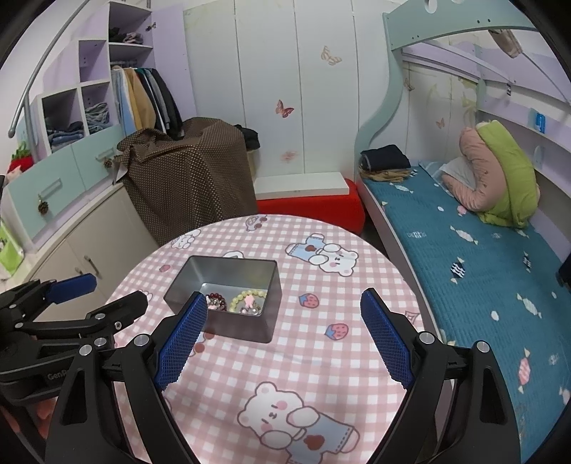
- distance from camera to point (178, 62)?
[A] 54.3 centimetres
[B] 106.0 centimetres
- [B] 106.0 centimetres
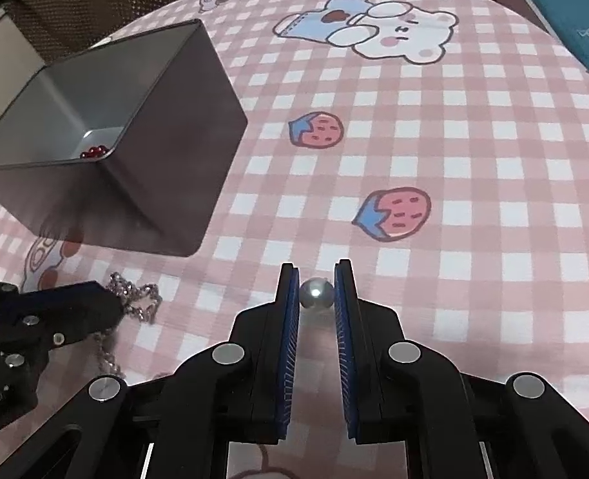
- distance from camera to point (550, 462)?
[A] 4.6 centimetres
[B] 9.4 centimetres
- [A] 4.6 centimetres
